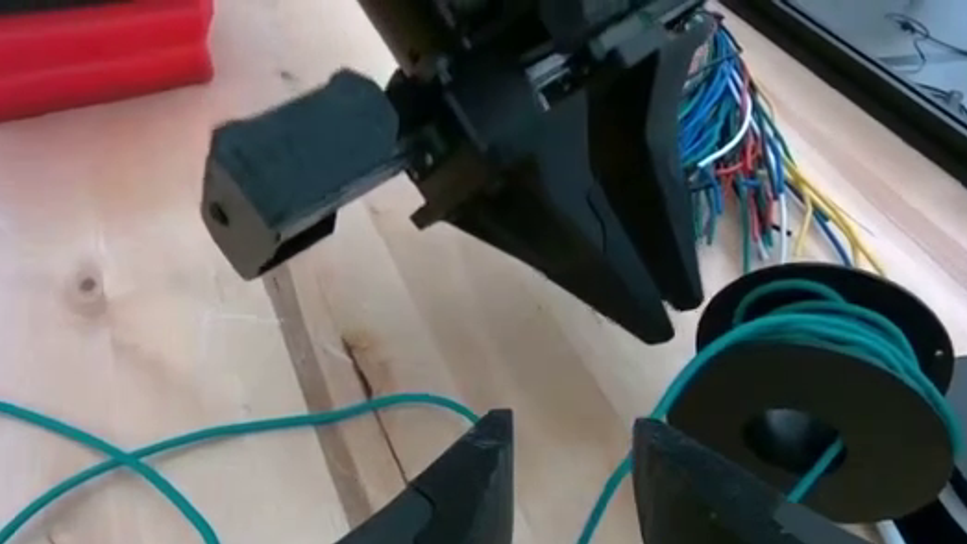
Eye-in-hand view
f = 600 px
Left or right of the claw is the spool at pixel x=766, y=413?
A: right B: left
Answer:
A
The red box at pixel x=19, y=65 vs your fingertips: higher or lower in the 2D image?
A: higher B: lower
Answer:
A
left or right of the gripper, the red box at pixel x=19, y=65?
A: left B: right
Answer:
A
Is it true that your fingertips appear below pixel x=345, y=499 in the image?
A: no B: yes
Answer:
A
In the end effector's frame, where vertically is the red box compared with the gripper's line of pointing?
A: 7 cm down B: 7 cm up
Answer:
B
